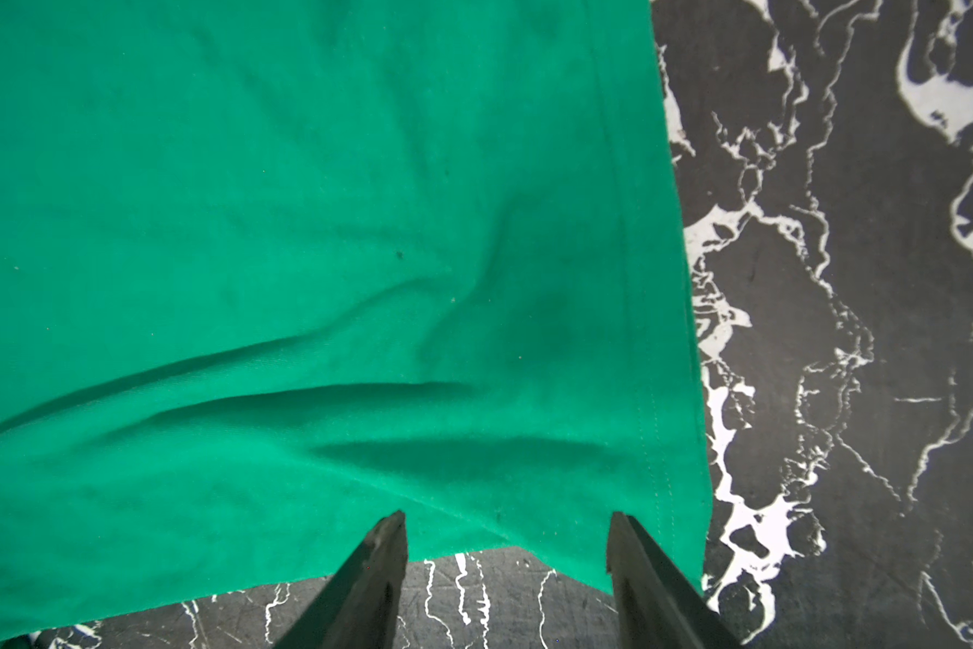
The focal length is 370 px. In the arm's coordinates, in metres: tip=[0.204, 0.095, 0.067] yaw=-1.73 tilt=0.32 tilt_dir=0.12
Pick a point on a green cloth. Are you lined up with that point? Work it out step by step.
Green cloth: at (347, 284)
Where the gripper would land: (522, 436)
Error right in the picture ≈ -0.070 m
Error up in the picture ≈ 0.057 m
Picture right, in the arm's axes = (cos(yaw), sin(yaw)) = (cos(-1.73), sin(-1.73)) = (-0.159, -0.987)
Picture up, in the arm's axes = (-sin(yaw), cos(yaw)) = (0.987, -0.159)
Move = error right · picture right + error up · picture up = -0.070 · (-0.159, -0.987) + 0.057 · (0.987, -0.159) = (0.067, 0.060) m
New position = tip + move = (0.204, 0.095) + (0.067, 0.060) = (0.271, 0.155) m
Distance to move = √(0.067² + 0.060²) = 0.090 m
Lined up (within 0.02 m)? 0.090 ≥ 0.02, so no
